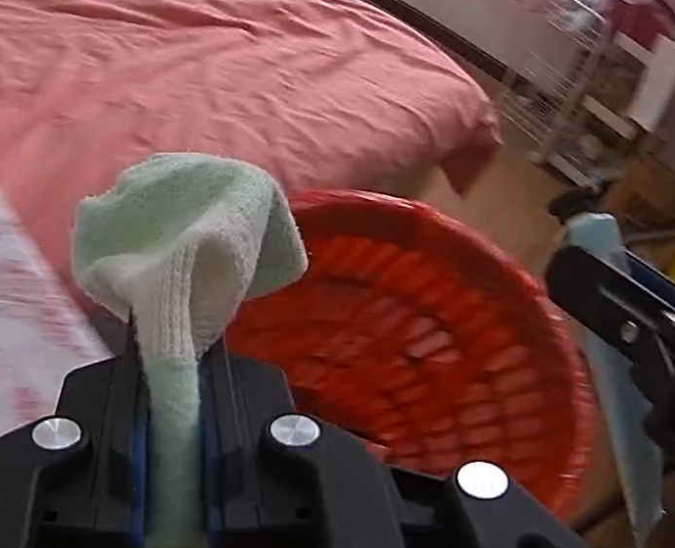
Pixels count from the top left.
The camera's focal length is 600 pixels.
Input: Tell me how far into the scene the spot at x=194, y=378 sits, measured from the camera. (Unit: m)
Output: 0.097m
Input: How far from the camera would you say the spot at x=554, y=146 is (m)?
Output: 2.071m
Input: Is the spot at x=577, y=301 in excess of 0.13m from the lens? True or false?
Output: True
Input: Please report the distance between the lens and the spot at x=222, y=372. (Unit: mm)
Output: 97mm
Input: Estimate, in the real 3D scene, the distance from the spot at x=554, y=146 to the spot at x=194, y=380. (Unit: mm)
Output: 2186mm
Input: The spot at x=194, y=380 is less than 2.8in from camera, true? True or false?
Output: False
